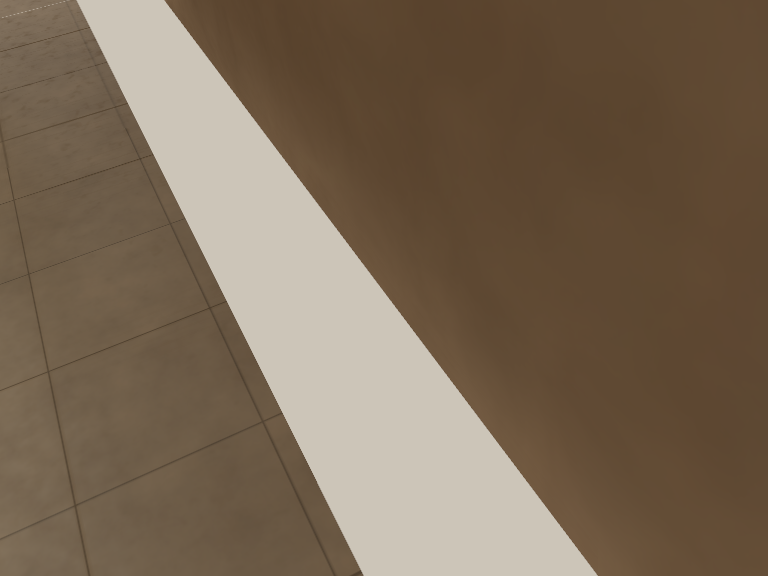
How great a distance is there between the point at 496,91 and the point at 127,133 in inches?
82.63

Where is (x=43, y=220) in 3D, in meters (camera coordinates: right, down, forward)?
(-1.143, -0.227, 2.418)

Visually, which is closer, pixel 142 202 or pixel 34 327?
pixel 34 327

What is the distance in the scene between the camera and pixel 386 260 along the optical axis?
74.22 inches

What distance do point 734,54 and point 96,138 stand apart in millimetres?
2583

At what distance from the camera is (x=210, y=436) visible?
1718 mm

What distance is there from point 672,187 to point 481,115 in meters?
0.40

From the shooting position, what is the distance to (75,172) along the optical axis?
261.5 cm

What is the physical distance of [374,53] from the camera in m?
1.43

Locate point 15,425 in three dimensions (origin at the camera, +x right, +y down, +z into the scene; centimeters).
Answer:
(-91.9, 34.3, 179.6)

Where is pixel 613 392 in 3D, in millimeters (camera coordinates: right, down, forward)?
(344, 157, 1080)

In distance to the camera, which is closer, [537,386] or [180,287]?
[537,386]

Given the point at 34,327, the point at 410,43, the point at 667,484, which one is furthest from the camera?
the point at 34,327

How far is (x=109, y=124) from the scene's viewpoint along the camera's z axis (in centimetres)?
284.6

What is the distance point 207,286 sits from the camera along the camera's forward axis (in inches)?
82.86

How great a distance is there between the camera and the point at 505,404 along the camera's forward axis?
4.922 feet

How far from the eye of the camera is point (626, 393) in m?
1.05

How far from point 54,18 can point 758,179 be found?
3852mm

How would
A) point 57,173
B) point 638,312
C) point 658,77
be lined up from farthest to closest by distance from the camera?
point 57,173, point 638,312, point 658,77

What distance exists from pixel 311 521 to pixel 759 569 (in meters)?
0.90

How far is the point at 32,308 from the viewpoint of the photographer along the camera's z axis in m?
2.10

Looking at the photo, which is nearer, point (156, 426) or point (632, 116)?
point (632, 116)

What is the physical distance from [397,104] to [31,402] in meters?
1.21
